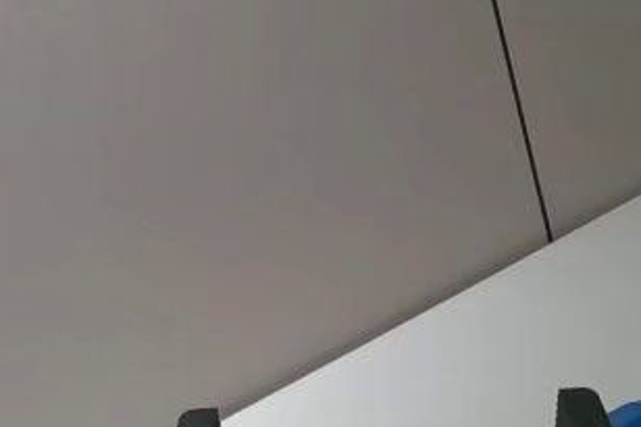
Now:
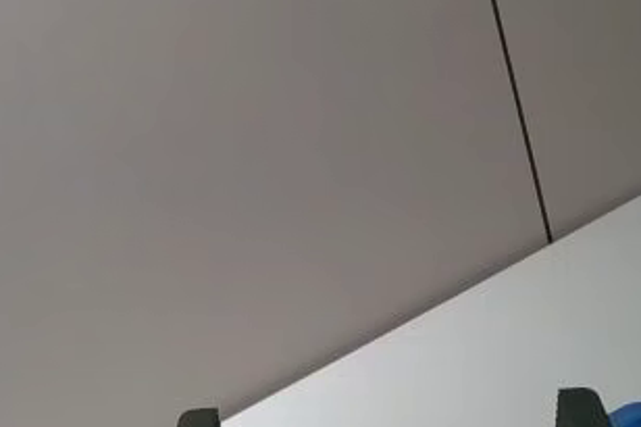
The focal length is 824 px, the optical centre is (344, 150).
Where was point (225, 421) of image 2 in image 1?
[225, 421]
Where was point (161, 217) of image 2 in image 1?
[160, 216]
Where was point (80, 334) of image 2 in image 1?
[79, 333]
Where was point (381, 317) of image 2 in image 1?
[381, 316]
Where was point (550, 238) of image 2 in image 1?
[550, 237]
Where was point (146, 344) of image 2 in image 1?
[145, 343]
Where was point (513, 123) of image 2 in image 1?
[512, 123]
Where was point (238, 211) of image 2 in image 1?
[237, 210]
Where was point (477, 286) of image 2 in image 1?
[477, 285]
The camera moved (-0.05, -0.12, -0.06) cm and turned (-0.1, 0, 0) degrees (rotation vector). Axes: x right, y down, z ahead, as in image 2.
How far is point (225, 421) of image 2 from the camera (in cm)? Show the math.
In image 1: (225, 421)
Lens distortion: small
Corrected for the turn = (225, 421) rotated by (0.1, 0, 0) degrees = (225, 419)
Disparity in y = 419 - 421 = -2 px, too small to triangulate
Depth ≈ 54.4 cm
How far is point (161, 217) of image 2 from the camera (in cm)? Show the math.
In image 1: (160, 216)
Lens distortion: small
Corrected for the turn = (160, 216) rotated by (0.1, 0, 0) degrees = (160, 215)
Disparity in y = 215 - 217 = -2 px, too small to triangulate
Depth ≈ 51.4 cm
